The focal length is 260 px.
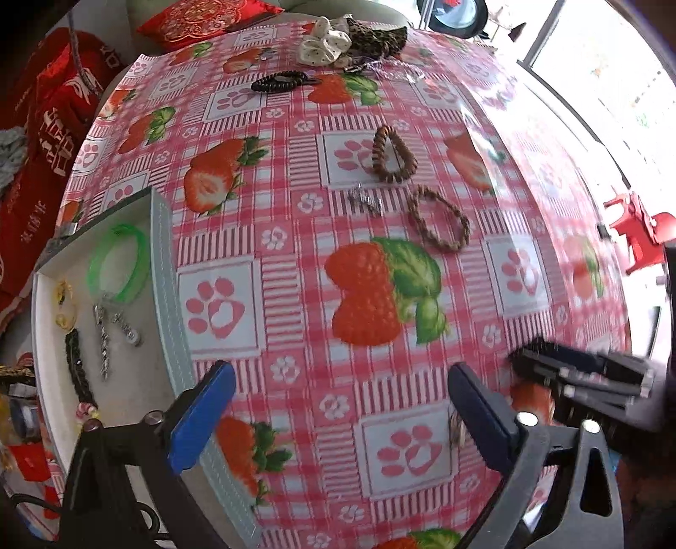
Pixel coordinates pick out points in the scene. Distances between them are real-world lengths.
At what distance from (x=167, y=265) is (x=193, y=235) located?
0.118 ft

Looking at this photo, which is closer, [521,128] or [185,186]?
[185,186]

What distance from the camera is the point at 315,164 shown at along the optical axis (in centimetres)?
20.7

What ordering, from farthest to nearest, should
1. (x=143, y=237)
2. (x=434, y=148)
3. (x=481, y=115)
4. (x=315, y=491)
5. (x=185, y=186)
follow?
(x=481, y=115) > (x=434, y=148) > (x=185, y=186) > (x=143, y=237) > (x=315, y=491)

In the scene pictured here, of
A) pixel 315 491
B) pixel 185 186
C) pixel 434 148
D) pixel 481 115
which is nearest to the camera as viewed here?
pixel 315 491

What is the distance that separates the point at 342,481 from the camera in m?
0.15

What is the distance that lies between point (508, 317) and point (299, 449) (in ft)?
0.63

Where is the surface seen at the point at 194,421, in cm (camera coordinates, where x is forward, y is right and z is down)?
(7.1, -5.0, 4.6)

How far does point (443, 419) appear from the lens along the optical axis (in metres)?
0.16

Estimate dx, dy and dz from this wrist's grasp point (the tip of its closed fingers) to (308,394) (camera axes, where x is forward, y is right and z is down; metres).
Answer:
(0.034, -0.022, 0.036)

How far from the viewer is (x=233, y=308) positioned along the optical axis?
17.5 centimetres

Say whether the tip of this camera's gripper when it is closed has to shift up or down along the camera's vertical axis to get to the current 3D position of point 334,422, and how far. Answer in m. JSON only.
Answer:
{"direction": "down", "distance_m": 0.056}

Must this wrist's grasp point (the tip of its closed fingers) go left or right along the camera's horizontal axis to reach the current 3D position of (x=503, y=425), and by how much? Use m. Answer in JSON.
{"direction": "right", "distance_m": 0.051}

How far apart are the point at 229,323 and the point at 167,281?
56 millimetres

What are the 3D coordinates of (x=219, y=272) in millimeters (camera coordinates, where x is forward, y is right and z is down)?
(180, -91, -12)

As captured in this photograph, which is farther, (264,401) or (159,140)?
(159,140)

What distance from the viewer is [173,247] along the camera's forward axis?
18.2 centimetres

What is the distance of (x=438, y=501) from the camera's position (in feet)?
0.48

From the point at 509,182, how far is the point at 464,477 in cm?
28.5

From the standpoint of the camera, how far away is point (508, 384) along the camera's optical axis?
17.1cm

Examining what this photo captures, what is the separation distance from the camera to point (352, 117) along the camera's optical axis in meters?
0.23

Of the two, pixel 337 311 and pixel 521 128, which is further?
pixel 521 128

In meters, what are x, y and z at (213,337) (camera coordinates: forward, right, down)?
(0.169, -0.091, 0.035)

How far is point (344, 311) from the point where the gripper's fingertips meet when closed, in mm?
52

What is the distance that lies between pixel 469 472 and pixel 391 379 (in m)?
0.11

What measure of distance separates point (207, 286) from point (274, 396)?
0.09 metres

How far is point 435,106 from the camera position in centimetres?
24.2
